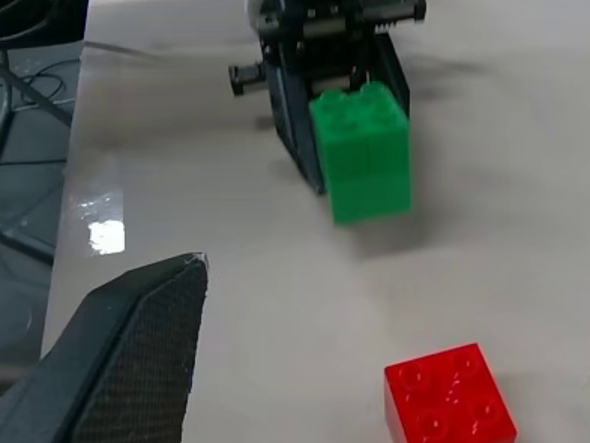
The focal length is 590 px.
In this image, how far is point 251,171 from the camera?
29.3cm

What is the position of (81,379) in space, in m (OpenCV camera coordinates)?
(-0.022, 0.016, 0.065)

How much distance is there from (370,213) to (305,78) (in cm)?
8.2

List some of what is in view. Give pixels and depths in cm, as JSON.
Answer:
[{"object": "red cube", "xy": [452, 418], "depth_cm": 16.7}]

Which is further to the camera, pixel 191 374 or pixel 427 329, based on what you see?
pixel 427 329

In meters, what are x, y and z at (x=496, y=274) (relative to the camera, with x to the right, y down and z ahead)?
(0.082, 0.022, 0.235)

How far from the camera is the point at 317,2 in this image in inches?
10.32

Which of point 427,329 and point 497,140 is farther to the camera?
point 497,140

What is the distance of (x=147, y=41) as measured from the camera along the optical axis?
0.388 metres

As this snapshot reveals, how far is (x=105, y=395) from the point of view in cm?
6.5

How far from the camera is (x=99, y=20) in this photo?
1.353 ft

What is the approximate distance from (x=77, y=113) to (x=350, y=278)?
7.78 inches

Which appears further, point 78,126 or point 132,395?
point 78,126

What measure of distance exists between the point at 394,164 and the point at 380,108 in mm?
21

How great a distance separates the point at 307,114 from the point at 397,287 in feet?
0.283

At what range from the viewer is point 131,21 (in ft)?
1.332

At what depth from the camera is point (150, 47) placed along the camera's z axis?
1.255 feet

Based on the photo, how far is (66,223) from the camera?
29.0 cm
